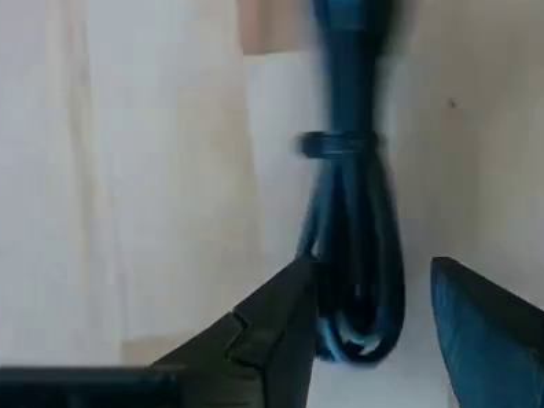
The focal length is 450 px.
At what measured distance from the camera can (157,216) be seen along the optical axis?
0.405 ft

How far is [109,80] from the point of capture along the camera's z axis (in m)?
0.13

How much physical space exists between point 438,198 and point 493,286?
44mm

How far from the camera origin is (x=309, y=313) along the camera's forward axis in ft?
0.30

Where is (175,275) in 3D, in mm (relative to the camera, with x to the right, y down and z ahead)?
(-25, 19, 122)

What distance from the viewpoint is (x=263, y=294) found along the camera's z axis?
0.08 meters

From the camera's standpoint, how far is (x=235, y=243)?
0.401 ft

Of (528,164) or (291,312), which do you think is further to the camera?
(528,164)

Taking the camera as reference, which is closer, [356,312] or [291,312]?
[291,312]

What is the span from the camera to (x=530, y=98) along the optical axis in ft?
0.40

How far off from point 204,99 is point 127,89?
0.02 m

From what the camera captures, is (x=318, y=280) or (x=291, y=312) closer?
(x=291, y=312)

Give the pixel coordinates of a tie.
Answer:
[338,143]

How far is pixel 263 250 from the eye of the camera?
0.400 ft

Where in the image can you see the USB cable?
(352, 230)

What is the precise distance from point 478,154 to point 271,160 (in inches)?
2.34

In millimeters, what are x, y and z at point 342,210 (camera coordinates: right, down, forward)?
(17, 2, 106)

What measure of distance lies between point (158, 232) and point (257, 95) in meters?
0.05

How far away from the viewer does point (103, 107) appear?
0.411 feet
